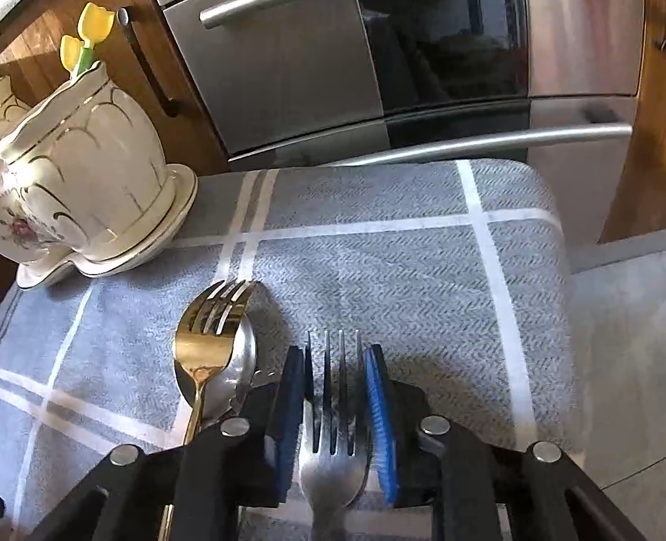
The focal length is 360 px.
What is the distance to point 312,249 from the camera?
17.7 centimetres

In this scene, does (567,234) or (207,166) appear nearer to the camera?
(207,166)

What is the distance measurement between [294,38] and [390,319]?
0.327 meters

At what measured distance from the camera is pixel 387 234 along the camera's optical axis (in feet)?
0.560

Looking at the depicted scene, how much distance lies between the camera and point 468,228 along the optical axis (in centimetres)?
16.0

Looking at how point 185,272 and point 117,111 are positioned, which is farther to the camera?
point 185,272

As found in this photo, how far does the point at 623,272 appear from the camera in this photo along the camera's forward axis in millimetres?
630

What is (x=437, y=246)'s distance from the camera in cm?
15.8

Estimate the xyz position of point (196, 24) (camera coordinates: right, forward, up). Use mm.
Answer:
(-144, 301, 260)

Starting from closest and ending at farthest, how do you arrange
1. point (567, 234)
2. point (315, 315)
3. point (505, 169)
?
point (315, 315) < point (505, 169) < point (567, 234)

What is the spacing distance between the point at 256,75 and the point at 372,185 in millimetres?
255

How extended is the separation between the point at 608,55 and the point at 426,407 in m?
0.506

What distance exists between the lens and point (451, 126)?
0.408 metres

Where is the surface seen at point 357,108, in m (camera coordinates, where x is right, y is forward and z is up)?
(0.028, 0.395, 0.189)

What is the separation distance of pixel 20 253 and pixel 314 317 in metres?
0.211

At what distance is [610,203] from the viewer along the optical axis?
0.491 m

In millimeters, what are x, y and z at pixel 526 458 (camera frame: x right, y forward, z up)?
(43, 64, -41)

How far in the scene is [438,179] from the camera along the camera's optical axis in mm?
186

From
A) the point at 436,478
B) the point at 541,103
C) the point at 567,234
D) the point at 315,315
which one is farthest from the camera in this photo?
the point at 567,234

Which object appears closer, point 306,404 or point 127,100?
point 306,404

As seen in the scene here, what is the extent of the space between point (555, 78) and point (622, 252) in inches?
18.93

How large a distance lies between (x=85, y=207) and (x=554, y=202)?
0.801 feet

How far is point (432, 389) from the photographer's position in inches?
4.66
